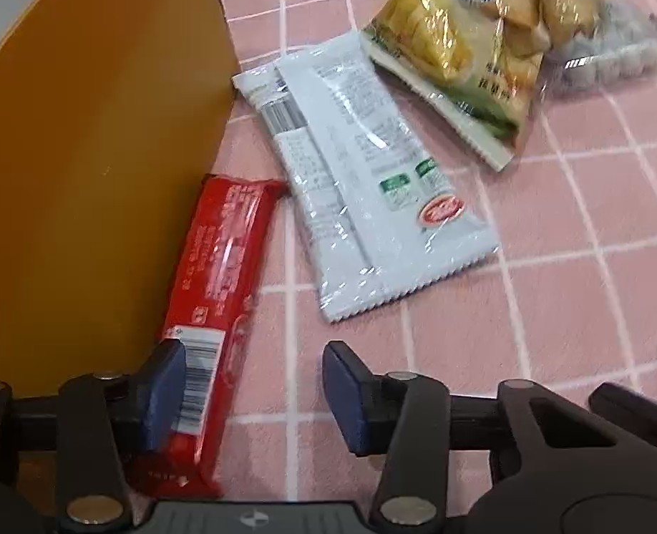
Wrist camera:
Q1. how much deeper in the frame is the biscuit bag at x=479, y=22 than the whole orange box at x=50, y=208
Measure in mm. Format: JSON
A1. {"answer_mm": 71}

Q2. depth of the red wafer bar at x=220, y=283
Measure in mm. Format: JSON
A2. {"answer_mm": 174}

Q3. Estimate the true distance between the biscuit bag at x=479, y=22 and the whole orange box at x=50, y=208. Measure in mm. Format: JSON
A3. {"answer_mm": 169}

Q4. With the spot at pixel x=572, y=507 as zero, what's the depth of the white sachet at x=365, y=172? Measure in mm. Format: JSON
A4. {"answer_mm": 136}

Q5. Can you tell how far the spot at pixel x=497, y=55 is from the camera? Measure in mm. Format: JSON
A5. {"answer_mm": 185}

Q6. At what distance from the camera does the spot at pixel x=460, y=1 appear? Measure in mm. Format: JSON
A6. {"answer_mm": 194}

